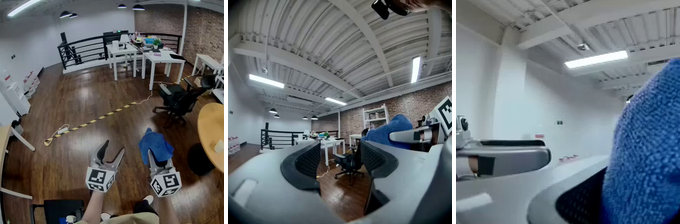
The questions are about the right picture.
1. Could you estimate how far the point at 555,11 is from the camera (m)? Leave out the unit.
2.02
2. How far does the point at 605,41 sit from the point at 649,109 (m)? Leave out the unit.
2.99
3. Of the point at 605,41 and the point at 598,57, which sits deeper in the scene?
point at 598,57
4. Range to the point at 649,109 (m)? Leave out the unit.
0.06
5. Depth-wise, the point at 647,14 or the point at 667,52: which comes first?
point at 647,14
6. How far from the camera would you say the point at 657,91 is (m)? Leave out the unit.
0.06
